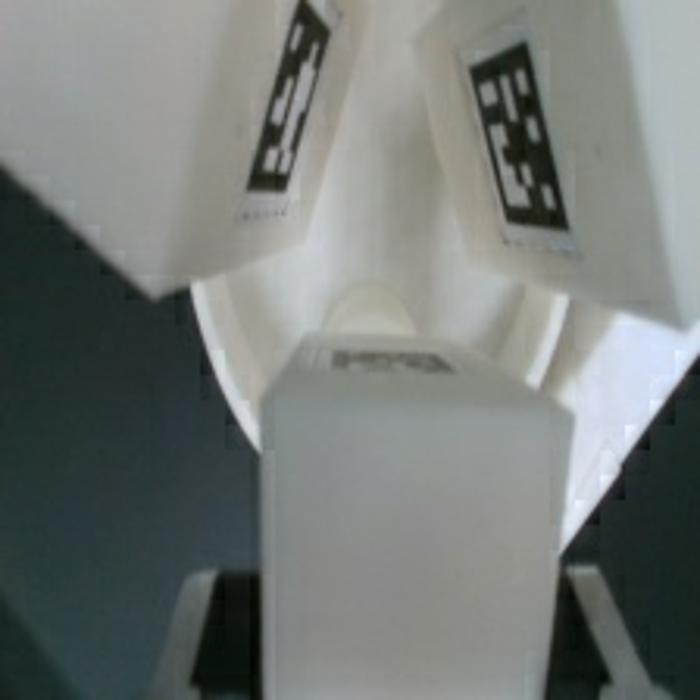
So how far is the spot at (295, 145) from the spot at (101, 573)?
[A] 12.4 cm
[B] 26.1 cm
[C] 18.0 cm
[D] 8.6 cm
Answer: A
So how far is the spot at (201, 367) from the spot at (545, 76)?
[A] 5.4 cm
[B] 25.6 cm
[C] 56.0 cm
[D] 11.7 cm
Answer: D
So how far is the spot at (623, 517) from the spot at (285, 279)?
[A] 24.7 cm
[B] 12.3 cm
Answer: B
What depth does the camera see the spot at (101, 573) at?
[A] 1.9 cm
[B] 3.9 cm
[C] 17.0 cm
[D] 8.1 cm
Answer: C
